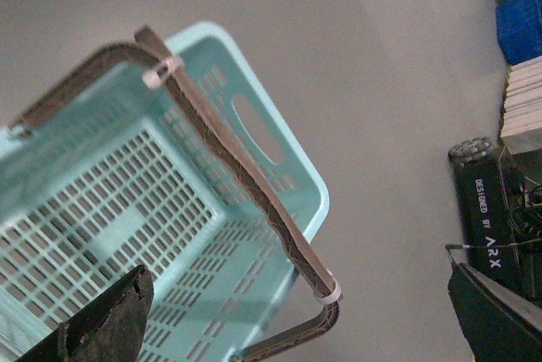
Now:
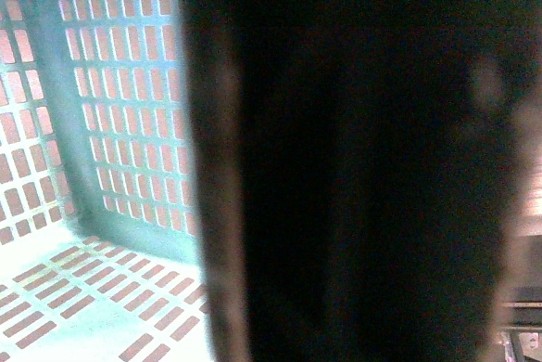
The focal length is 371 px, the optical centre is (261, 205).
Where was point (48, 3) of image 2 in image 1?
out of view
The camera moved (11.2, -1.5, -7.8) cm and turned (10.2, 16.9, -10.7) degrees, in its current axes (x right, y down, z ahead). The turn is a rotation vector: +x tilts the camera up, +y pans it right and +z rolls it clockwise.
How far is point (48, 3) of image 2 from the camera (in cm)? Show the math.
Match in image 1: out of view, so can't triangulate
Depth by eye ~ 25.3 cm
